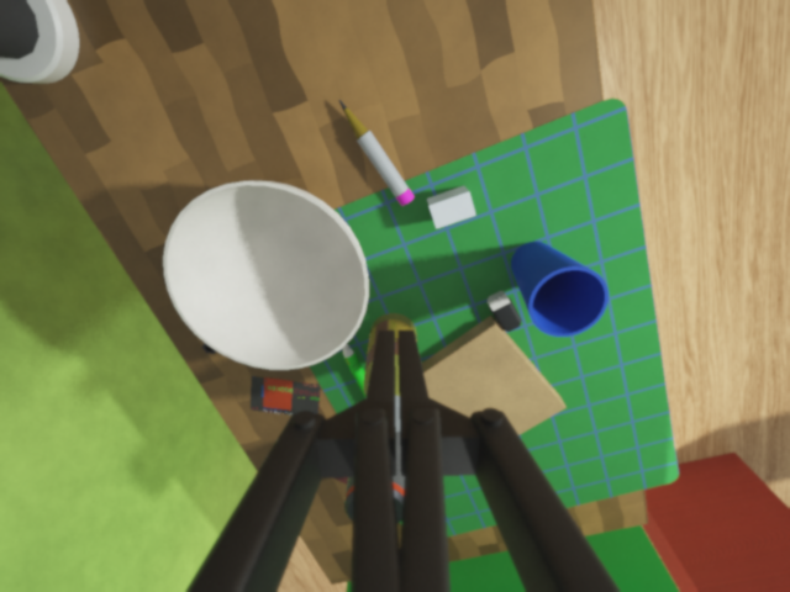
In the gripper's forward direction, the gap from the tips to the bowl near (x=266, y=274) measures 289mm.
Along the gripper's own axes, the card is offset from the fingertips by 139mm to the left, 248mm down and 298mm forward.
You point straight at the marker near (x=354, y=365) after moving 46mm to the left and 192mm down.
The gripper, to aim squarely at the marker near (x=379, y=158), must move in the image up.
